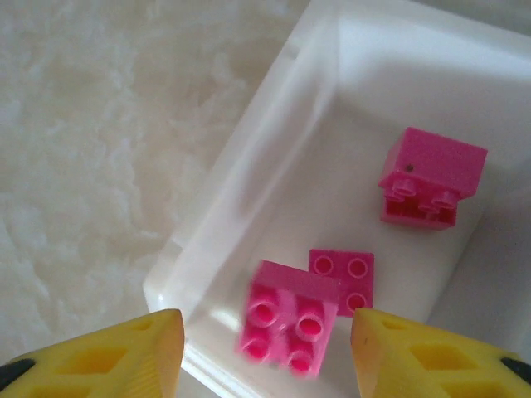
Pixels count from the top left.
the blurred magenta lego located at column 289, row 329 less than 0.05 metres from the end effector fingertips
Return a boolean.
true

